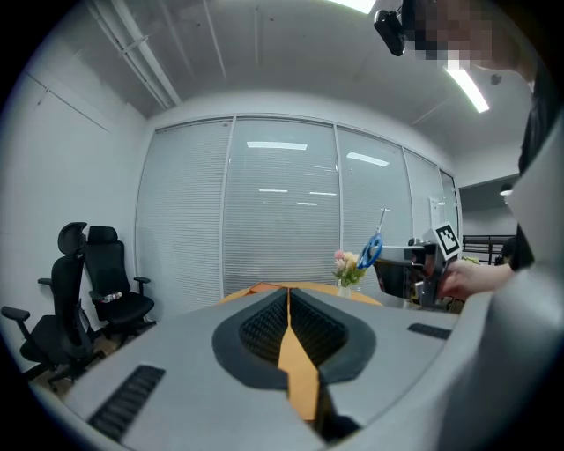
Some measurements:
Q: How far from the camera would you say the point at (390, 187) is?
A: Looks like 1248 mm.
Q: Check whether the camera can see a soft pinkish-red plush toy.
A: No
Q: How far is the point at (207, 160) from me, looking through this camera?
A: 1090 mm or so.
Q: Nearer to camera: the scissors, or the point at (191, 296)?
A: The scissors are in front.
